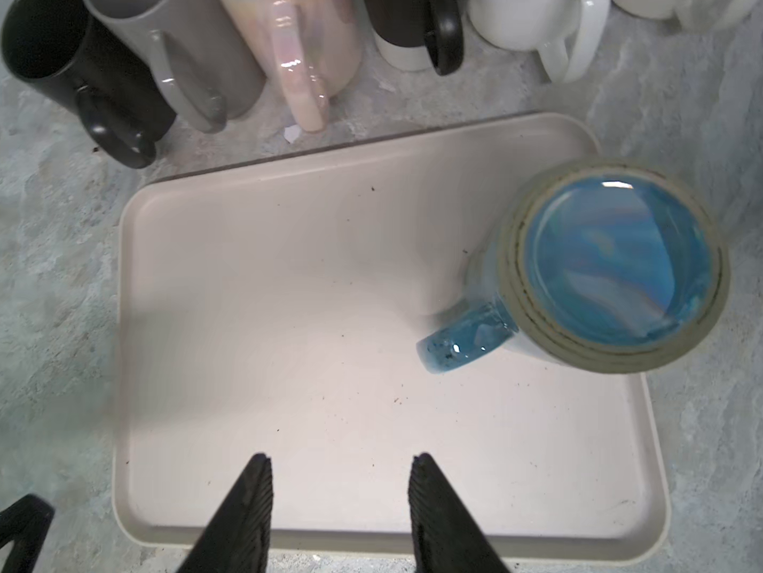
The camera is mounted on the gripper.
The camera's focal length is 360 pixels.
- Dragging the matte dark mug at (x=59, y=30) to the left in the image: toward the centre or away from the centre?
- Away from the centre
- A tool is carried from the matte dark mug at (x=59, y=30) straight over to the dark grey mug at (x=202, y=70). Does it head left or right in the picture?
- Right
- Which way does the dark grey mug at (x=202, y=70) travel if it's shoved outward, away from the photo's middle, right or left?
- Left
